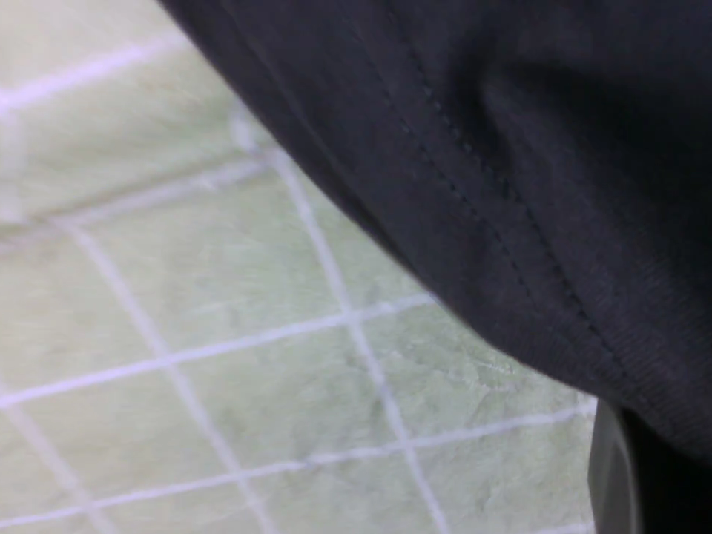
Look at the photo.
Let me know the depth of the spot at pixel <635, 219>. I need it in centimetres. Use a full sentence. -> The camera depth at the spot at pixel <635, 219> is 10.4 cm.
Does the camera see the spot at pixel <67, 234> at a greater distance than the spot at pixel <273, 133>? -> yes
Can you tell how far the spot at pixel <667, 503> is from the camera? I need it in centimetres. Use a full sentence. -> From the lens, the spot at pixel <667, 503> is about 8.3 cm away.
the spot at pixel <133, 221> further than 10 cm from cam -> yes
How far are the spot at pixel <635, 219> and the spot at pixel <273, 133> from each other? I need it in centimetres. Use a full sentence. -> The spot at pixel <635, 219> and the spot at pixel <273, 133> sit about 6.9 cm from each other.
